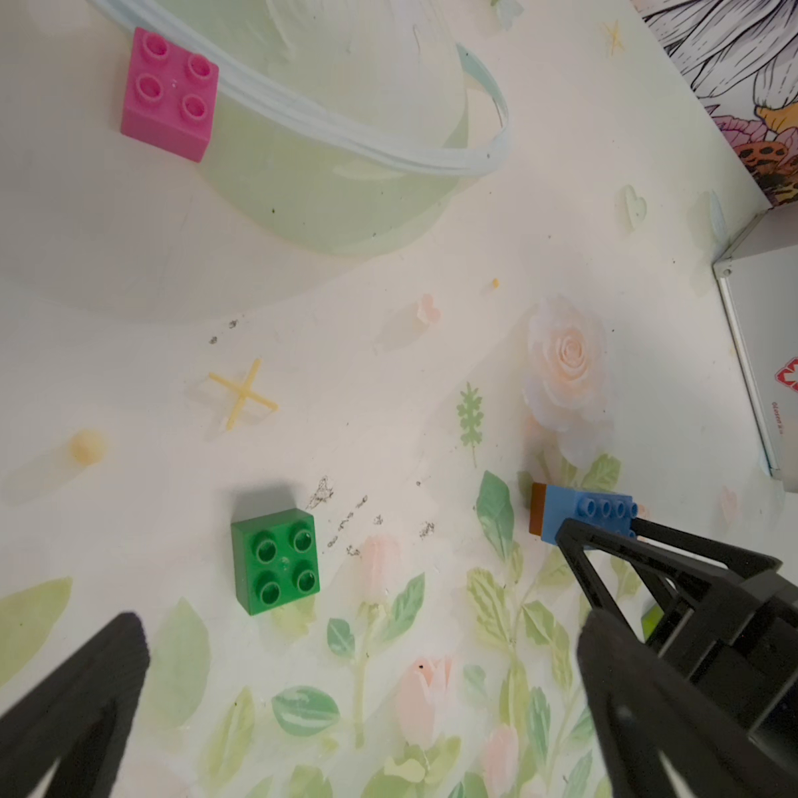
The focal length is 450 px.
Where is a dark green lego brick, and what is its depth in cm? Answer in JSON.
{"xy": [276, 544], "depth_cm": 18.3}
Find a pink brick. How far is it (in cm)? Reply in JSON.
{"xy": [169, 98], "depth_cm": 17.4}
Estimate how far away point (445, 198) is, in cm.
27.4
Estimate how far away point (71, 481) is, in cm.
16.7
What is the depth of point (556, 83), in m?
0.340
